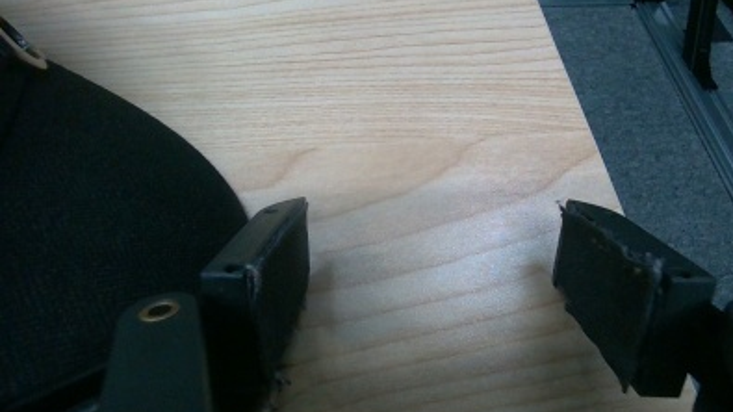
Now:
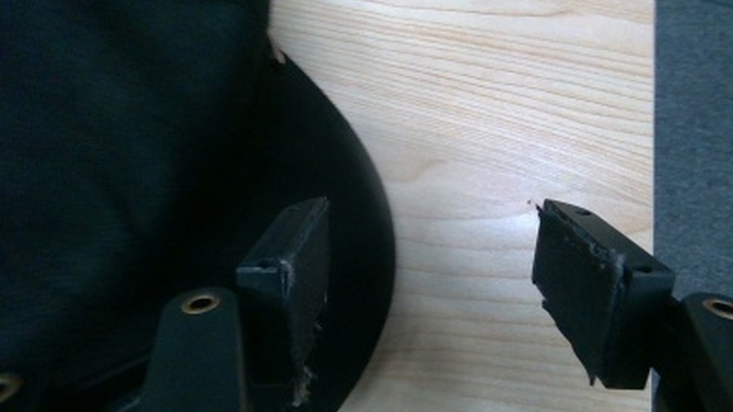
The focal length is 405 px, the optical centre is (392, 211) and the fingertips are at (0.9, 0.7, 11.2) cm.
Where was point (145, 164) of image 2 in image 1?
out of view
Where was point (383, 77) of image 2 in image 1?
[223, 79]
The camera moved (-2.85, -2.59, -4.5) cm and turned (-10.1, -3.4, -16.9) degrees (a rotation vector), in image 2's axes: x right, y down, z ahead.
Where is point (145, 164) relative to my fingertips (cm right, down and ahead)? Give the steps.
Same point in image 1: out of view, so can't triangulate
Estimated depth: about 13.6 cm
Right of the camera = (x - centre x) * depth / focal length = (145 - 392) * 13.6 / 405 = -8.3 cm
Down from the camera = (y - centre y) * depth / focal length = (164 - 211) * 13.6 / 405 = -1.6 cm
From the fingertips = (right, down, depth) - fingertips = (-8.3, -1.6, 13.6) - (0.9, 0.7, 11.2) = (-9.2, -2.3, 2.4) cm
Between the fingers? no
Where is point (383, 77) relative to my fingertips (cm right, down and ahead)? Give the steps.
Same point in image 1: (223, 79)
Lens distortion: small
Corrected for the turn = (223, 79) rotated by (10.1, 3.4, 16.9) degrees = (296, -46)
Parallax in y = -46 - 77 = -123 px
Pixels from centre = -46 - 211 = -257 px
Depth = (focal length * move down - pixels from centre * move ahead) / parallax = (405 * (-2.59) - (-257) * (-4.5)) / (-123) = (-1048.95 - 1156.5) / (-123) = -2205.45 / (-123) = 17.9 cm
Right of the camera = (x - centre x) * depth / focal length = (383 - 392) * 17.9 / 405 = -0.4 cm
Down from the camera = (y - centre y) * depth / focal length = (77 - 211) * 17.9 / 405 = -5.9 cm
From the fingertips = (right, down, depth) - fingertips = (-0.4, -5.9, 17.9) - (0.9, 0.7, 11.2) = (-1.3, -6.6, 6.7) cm
Between the fingers? no
